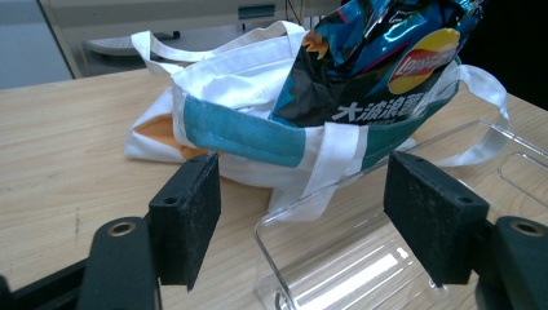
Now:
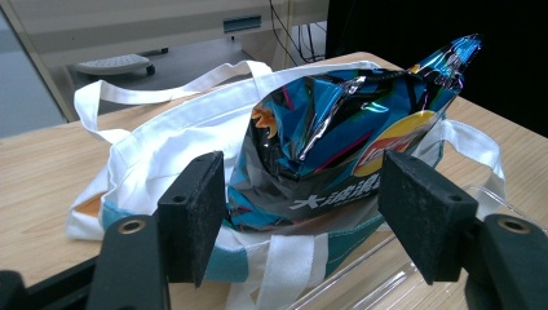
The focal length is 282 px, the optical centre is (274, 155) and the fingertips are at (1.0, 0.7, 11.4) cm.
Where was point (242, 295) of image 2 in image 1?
[284, 197]
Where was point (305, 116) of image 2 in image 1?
[360, 23]
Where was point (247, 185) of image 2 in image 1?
[293, 105]
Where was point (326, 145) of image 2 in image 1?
[374, 47]
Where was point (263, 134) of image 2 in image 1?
[312, 57]
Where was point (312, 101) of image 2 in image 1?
[366, 11]
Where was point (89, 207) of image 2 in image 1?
[147, 129]
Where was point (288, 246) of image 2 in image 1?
[339, 130]
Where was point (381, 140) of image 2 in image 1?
[416, 50]
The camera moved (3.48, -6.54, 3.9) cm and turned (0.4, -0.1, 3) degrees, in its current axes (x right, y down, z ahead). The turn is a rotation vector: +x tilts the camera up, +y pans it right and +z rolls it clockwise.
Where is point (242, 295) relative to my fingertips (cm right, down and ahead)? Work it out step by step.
In image 1: (284, 197)
Lens distortion: small
Without the rotation = (284, 197) rotated by (-0.4, 0.1, -3) degrees = (287, 198)
Shift in y = 198 − 295 = -97 px
Pixels from centre = 198 − 155 = 43 px
Depth = (focal length × move down − pixels from centre × move ahead) / shift = (282 × (-6.54) − 43 × 3.9) / (-97) = (-1844.28 − 167.7) / (-97) = -2011.98 / (-97) = 20.7 cm
Right of the camera = (x − centre x) × depth / focal length = (242 − 274) × 20.7 / 282 = -2.3 cm
Down from the camera = (y − centre y) × depth / focal length = (295 − 155) × 20.7 / 282 = 10.3 cm
Offset = (right, down, depth) − fingertips = (-2.3, 10.3, 20.7) − (1.0, 0.7, 11.4) = (-3.3, 9.6, 9.3) cm
Would closing now pinch that exact spot? no
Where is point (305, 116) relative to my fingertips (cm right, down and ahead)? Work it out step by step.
In image 1: (360, 23)
Lens distortion: small
Without the rotation = (360, 23) rotated by (-0.4, 0.1, -3) degrees = (353, 21)
Shift in y = 21 − 116 = -95 px
Pixels from centre = 21 − 155 = -134 px
Depth = (focal length × move down − pixels from centre × move ahead) / shift = (282 × (-6.54) − (-134) × 3.9) / (-95) = (-1844.28 − (-522.6)) / (-95) = -1321.68 / (-95) = 13.9 cm
Right of the camera = (x − centre x) × depth / focal length = (305 − 274) × 13.9 / 282 = 1.5 cm
Down from the camera = (y − centre y) × depth / focal length = (116 − 155) × 13.9 / 282 = -1.9 cm
Offset = (right, down, depth) − fingertips = (1.5, -1.9, 13.9) − (1.0, 0.7, 11.4) = (0.5, -2.6, 2.5) cm
Would closing now pinch that exact spot? no
